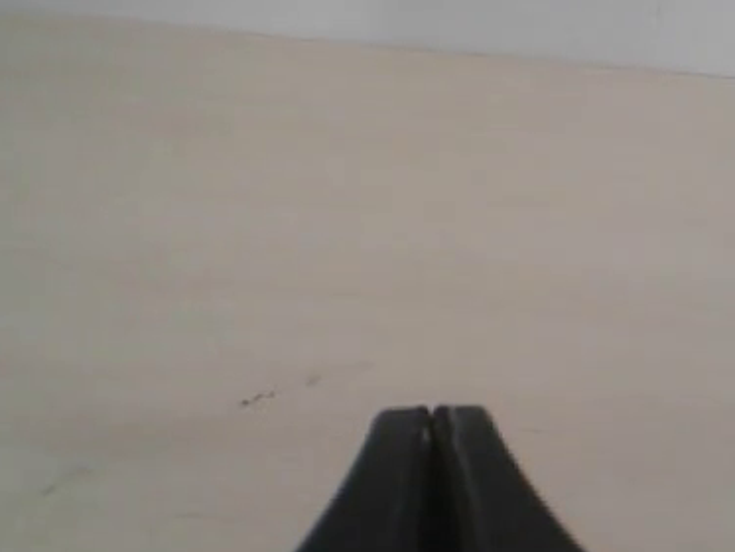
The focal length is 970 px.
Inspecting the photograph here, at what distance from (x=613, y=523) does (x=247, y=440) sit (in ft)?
0.445

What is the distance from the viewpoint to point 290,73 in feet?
2.033

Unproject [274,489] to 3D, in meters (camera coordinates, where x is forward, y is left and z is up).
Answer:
(0.348, 0.032, -0.075)

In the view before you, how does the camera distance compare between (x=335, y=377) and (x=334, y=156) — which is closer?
(x=335, y=377)

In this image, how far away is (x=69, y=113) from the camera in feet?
1.809

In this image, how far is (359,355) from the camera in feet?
1.338

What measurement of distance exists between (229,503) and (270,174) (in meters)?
0.220

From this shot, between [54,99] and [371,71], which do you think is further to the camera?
[371,71]

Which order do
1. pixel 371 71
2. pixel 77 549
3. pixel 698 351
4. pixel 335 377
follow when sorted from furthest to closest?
pixel 371 71 > pixel 698 351 > pixel 335 377 > pixel 77 549

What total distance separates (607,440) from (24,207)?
0.952 feet

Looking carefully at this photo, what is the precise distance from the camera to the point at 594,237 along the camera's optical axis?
0.496m

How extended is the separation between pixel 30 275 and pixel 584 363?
0.796 feet

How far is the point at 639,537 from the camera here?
0.344m

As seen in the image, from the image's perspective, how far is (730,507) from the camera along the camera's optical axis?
35.8cm

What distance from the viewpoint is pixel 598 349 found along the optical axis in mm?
424

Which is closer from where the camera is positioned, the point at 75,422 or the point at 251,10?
the point at 75,422

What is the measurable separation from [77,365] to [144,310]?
0.040 metres

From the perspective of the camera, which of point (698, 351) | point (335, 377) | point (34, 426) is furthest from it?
point (698, 351)

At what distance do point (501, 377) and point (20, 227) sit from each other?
232 mm

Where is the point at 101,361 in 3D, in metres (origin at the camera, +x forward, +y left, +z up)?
(0.393, 0.105, -0.033)

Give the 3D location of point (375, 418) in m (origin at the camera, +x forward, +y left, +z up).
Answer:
(0.370, -0.003, -0.054)

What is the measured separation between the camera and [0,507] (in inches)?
13.15

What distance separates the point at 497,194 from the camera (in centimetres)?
52.2
